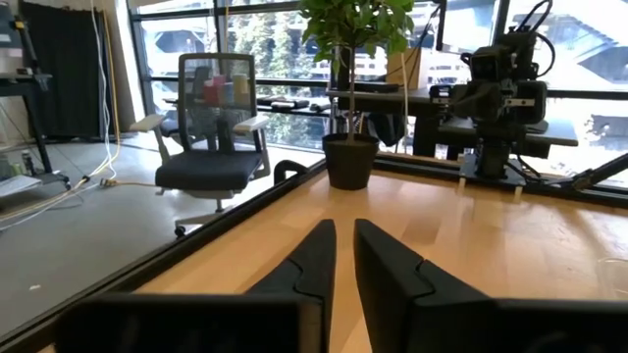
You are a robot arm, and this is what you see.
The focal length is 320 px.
Which is nearer in depth, the spot at pixel (392, 27) or the spot at pixel (28, 23)?
Answer: the spot at pixel (392, 27)
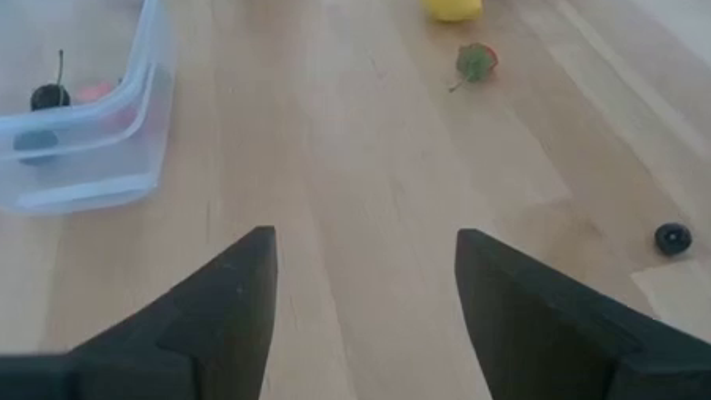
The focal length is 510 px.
Which is nearer in depth, the spot at pixel (22, 100) or the spot at pixel (55, 224)?
Answer: the spot at pixel (55, 224)
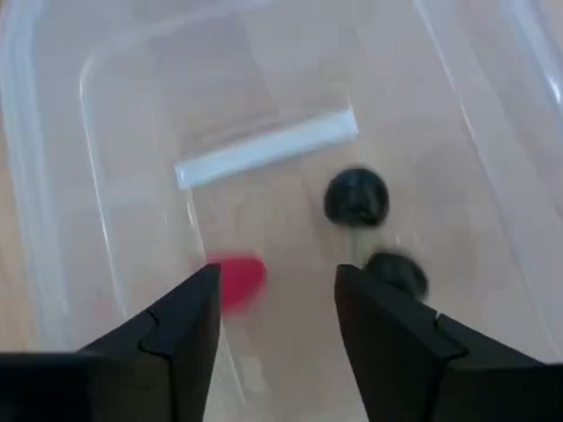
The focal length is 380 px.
Which is nearer in depth, the spot at pixel (459, 351) or the spot at pixel (36, 266)?
Answer: the spot at pixel (459, 351)
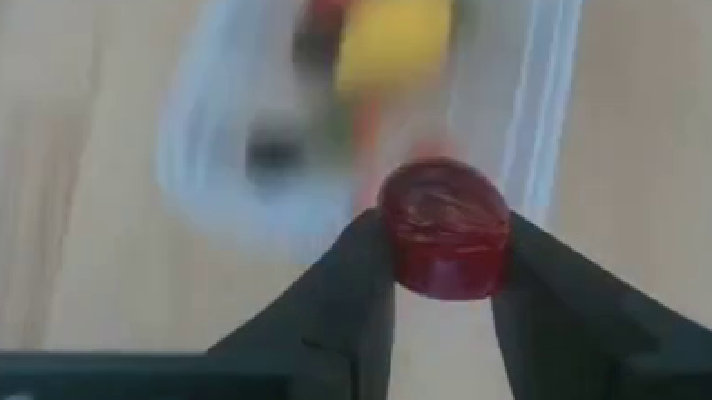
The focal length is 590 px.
Which is nearer in depth, the spot at pixel (38, 192) or the spot at pixel (323, 333)?
Answer: the spot at pixel (323, 333)
